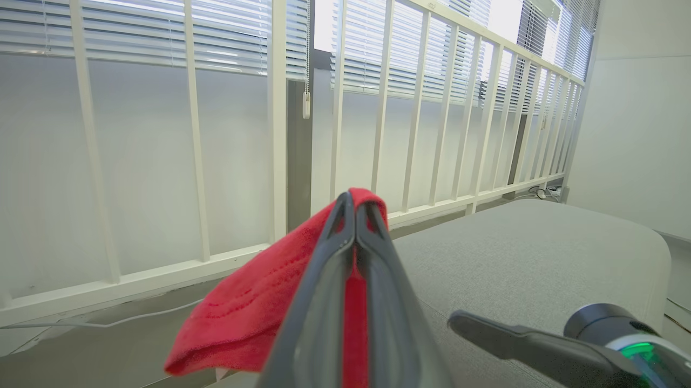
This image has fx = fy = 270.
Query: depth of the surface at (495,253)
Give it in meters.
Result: Approx. 0.613 meters.
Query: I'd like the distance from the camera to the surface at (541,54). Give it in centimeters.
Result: Approx. 177.0 centimeters.
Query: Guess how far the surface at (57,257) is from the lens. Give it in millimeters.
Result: Approx. 668 millimeters.
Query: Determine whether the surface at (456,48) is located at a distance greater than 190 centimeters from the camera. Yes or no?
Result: No.
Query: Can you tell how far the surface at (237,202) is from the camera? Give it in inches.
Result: Approx. 36.6 inches.
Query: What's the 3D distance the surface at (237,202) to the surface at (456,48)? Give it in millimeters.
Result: Approx. 1133 millimeters.
